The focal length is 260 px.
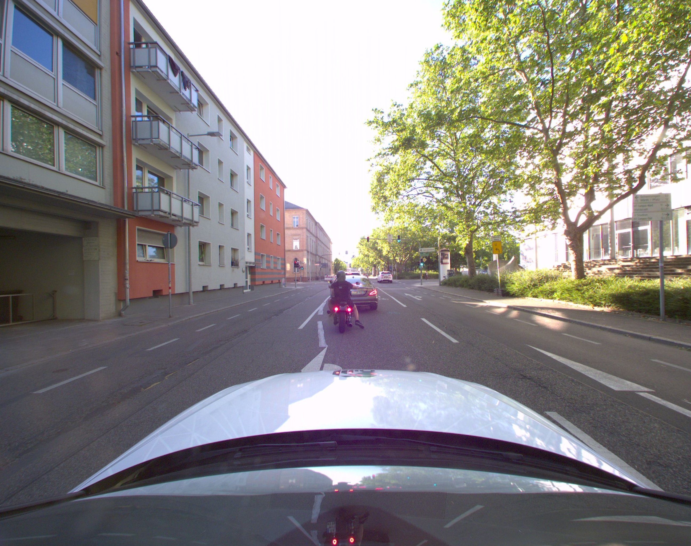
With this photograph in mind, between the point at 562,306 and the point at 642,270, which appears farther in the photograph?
the point at 642,270

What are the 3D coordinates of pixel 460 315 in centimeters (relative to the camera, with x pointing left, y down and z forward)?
(-390, 153, 916)

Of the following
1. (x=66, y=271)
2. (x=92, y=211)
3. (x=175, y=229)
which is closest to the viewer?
(x=92, y=211)

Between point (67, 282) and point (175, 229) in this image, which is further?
point (175, 229)

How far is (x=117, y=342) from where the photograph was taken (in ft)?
21.3

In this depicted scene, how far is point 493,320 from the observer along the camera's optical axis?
26.8 ft

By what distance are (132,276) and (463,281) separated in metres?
20.8

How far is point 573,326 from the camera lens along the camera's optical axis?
7305 mm

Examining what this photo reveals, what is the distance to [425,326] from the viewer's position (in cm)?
708

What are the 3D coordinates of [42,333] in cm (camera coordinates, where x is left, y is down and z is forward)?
(847, 168, 712)

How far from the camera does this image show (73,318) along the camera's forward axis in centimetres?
902

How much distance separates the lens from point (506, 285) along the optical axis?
14869mm

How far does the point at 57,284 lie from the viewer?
906 centimetres

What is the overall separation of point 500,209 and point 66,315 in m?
25.7

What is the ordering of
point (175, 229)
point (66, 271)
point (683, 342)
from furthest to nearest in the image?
point (175, 229), point (66, 271), point (683, 342)

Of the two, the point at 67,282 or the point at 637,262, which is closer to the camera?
the point at 67,282

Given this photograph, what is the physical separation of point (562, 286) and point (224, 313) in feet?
47.8

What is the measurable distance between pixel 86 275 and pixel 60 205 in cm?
259

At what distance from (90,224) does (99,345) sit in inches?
206

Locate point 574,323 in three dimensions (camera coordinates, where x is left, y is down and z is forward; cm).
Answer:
(-666, 152, 768)

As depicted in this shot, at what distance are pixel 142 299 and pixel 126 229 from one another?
114 inches

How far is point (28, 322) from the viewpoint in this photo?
8.36 m

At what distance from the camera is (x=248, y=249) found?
21635 millimetres
